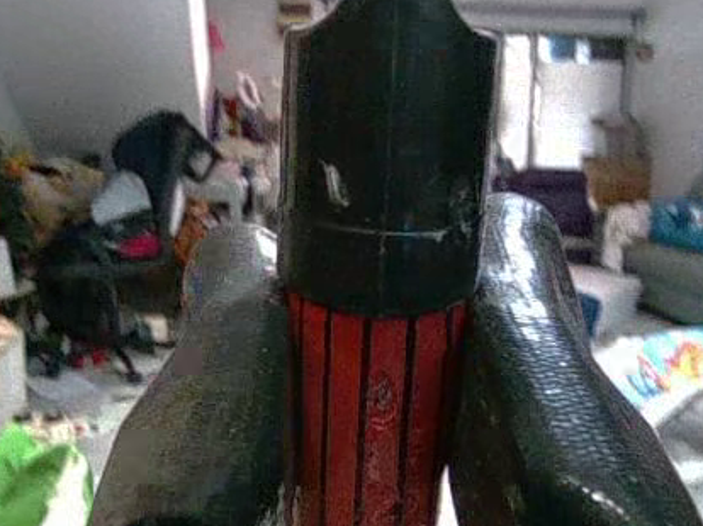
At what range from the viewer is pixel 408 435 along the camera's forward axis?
0.078 metres

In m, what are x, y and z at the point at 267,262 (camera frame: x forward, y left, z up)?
(0.086, 0.011, 0.000)

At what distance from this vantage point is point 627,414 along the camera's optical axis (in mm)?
62

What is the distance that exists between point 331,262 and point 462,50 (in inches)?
0.93

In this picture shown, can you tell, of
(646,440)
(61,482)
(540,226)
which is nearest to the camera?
(646,440)

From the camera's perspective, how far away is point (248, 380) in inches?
2.59

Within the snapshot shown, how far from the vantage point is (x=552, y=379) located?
0.064m

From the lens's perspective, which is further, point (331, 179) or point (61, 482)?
point (61, 482)

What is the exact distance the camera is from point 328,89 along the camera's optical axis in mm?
65

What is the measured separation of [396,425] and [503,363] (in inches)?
0.61

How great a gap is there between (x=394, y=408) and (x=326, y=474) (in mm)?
14

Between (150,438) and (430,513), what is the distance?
41 millimetres

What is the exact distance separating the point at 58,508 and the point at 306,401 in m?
1.090

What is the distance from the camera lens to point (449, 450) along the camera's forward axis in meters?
0.084

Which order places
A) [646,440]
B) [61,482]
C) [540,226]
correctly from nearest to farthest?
[646,440] → [540,226] → [61,482]

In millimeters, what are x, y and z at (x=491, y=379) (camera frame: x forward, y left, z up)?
(68, -13, -11)

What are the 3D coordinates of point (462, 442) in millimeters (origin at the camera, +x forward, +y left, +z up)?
(78, -12, -20)

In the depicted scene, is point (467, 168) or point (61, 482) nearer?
point (467, 168)

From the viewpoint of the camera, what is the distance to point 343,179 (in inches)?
2.62

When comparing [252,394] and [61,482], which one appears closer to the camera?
[252,394]

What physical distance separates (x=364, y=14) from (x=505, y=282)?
3.3cm

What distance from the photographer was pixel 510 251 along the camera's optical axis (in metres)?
0.083

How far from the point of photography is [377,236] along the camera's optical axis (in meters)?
0.067
